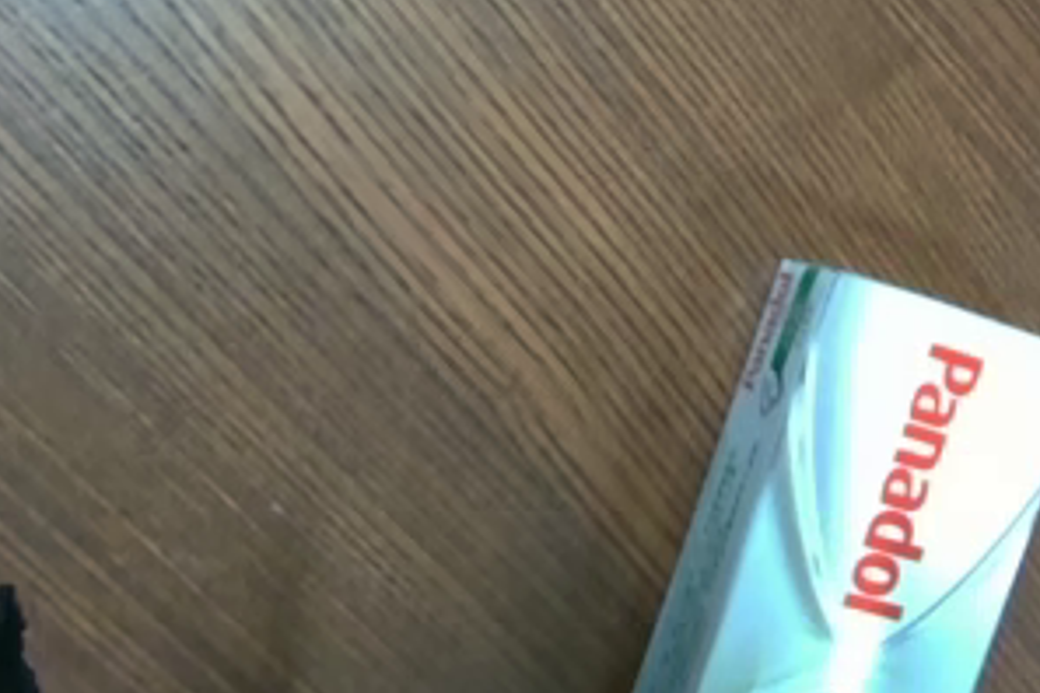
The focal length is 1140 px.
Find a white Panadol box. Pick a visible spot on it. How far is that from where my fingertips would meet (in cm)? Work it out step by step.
Where the fingertips would meet: pixel (570, 650), depth ≈ 9.5 cm
White Panadol box: pixel (901, 414), depth ≈ 19.0 cm
Forward = object depth - fingertip depth = 19.0 - 9.5 = 9.5 cm
Right of the fingertips ≈ 5.4 cm
Down from the fingertips ≈ -0.6 cm
Distance = √(forward² + right² + down²) = √(9.5² + 5.4² + (-0.6)²) = 10.9 cm
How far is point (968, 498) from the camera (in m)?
0.193
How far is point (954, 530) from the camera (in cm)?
19.3
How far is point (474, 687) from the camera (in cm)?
20.5
